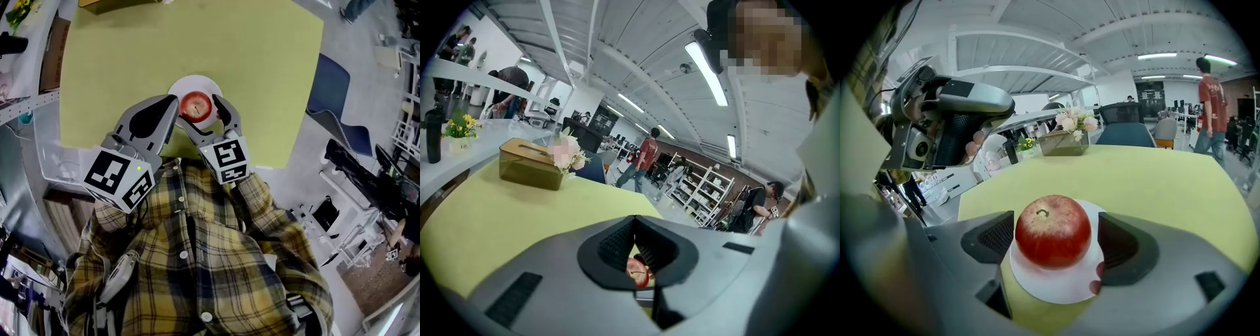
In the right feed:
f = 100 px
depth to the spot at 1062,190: 235 mm
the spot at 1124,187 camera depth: 185 mm
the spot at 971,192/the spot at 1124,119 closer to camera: the spot at 971,192
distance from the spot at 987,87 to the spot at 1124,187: 284 mm
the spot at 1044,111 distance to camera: 847 mm
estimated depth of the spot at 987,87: 78 mm
